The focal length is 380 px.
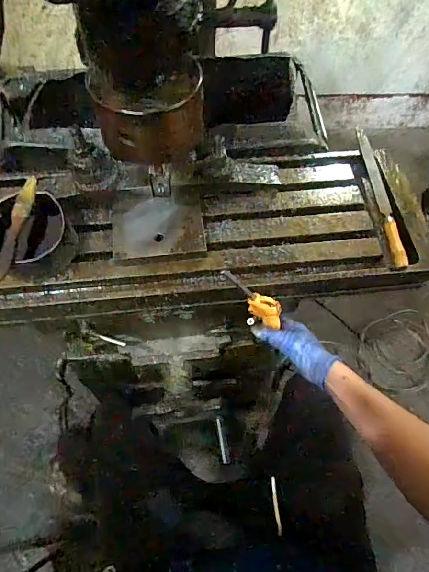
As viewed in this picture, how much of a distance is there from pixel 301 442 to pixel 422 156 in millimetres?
1981

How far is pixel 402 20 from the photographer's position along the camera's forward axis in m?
1.49

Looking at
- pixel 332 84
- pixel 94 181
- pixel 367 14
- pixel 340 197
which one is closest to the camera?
pixel 94 181

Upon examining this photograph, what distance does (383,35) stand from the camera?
154.3cm

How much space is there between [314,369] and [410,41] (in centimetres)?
165.2

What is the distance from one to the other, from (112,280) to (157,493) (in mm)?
340

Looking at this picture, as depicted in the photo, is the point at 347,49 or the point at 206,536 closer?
the point at 206,536

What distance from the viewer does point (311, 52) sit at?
1.58m

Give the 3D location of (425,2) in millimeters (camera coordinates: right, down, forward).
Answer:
(794, -1064, 1442)

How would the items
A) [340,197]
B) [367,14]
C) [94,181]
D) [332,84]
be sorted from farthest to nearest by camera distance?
[332,84] > [367,14] > [340,197] > [94,181]

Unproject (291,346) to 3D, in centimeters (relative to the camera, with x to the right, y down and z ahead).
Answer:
(11.1, 8.6, 54.9)

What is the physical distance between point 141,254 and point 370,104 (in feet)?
5.90

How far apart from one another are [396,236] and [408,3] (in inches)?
55.37

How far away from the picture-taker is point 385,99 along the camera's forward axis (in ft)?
6.04

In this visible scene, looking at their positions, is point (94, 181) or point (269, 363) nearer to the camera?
point (94, 181)

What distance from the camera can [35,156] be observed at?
612mm

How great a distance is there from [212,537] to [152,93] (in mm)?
596

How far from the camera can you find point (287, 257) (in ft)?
1.80

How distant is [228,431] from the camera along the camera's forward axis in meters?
0.64

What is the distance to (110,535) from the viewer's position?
22.22 inches

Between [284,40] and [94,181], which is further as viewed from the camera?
[284,40]

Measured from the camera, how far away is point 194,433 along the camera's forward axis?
641 mm

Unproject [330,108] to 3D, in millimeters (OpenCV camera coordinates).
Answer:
(549, -839, 1821)
